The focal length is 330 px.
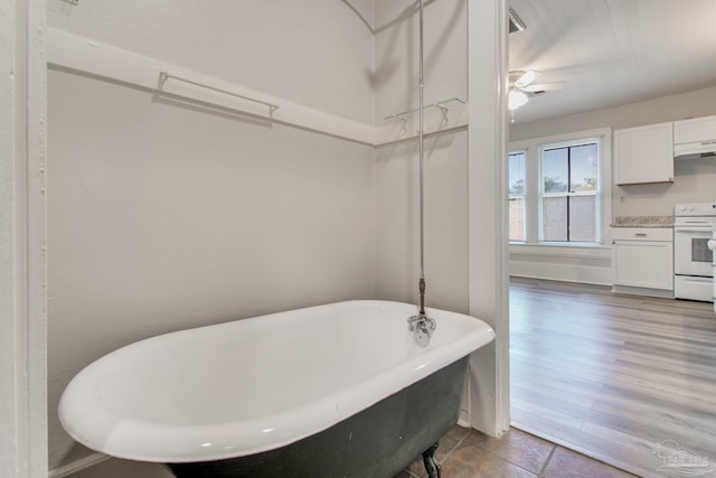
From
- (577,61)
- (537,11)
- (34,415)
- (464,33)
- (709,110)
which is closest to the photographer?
(34,415)

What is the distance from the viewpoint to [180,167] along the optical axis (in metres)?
1.23

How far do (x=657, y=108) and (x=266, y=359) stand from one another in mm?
5507

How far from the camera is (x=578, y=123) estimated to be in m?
4.76

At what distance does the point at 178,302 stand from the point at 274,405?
52 centimetres

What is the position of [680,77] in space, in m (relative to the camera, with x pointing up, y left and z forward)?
(1.77, -3.54, 3.65)

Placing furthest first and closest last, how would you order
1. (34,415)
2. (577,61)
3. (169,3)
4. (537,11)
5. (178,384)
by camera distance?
1. (577,61)
2. (537,11)
3. (169,3)
4. (178,384)
5. (34,415)

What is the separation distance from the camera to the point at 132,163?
112cm

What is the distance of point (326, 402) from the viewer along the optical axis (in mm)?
650

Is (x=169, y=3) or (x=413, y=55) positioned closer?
(x=169, y=3)

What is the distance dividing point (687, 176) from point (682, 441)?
4.12 meters

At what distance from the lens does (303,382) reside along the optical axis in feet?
4.35

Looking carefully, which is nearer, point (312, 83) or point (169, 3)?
point (169, 3)

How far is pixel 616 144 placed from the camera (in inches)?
169

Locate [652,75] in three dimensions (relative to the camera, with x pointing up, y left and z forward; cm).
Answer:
(176, -318, 360)

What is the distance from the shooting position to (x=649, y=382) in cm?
182

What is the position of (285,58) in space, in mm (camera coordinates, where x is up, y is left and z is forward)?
(832, 333, 1540)

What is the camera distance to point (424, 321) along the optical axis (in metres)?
1.41

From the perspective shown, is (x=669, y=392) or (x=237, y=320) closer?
(x=237, y=320)

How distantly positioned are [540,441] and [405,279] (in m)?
0.90

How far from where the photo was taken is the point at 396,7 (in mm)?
1826

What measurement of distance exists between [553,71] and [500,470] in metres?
3.75

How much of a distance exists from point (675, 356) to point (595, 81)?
3015mm
